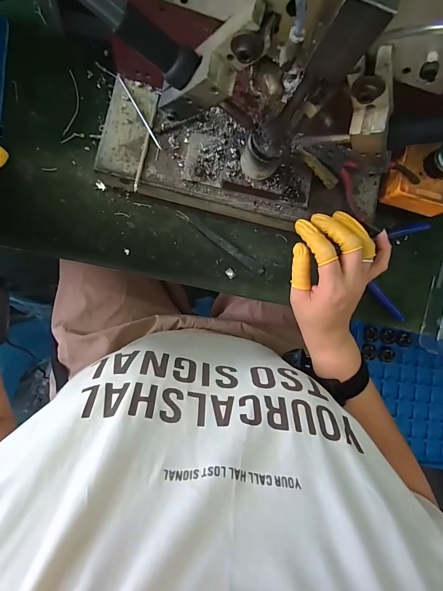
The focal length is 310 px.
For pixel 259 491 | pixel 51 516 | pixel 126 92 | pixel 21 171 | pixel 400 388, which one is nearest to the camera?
pixel 51 516

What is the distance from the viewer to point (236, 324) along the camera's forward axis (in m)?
0.53

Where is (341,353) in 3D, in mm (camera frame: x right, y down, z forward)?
(133, 63, 350)

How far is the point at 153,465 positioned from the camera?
21.3cm

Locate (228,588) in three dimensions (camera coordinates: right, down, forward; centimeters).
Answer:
(0.4, 14.9, 16.7)

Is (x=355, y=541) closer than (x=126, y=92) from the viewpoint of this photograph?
Yes

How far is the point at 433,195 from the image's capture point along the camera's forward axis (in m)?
0.33

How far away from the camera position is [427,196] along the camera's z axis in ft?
1.07

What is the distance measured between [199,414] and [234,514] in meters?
0.07

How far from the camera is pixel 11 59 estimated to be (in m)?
0.32

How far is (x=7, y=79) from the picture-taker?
0.32 meters

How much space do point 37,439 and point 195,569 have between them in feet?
0.42

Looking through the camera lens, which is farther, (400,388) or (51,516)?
(400,388)

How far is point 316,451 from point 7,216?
37.8 centimetres

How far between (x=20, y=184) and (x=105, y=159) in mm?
114

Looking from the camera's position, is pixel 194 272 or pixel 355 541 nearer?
pixel 355 541

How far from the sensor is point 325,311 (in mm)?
317

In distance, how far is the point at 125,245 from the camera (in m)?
0.34

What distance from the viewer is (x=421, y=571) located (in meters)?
0.20

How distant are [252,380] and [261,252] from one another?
0.15 meters

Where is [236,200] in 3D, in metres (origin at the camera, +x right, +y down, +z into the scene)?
(0.015, -0.099, 0.312)

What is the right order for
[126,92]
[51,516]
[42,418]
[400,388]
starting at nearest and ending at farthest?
[51,516], [42,418], [126,92], [400,388]

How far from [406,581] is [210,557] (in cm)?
11.5
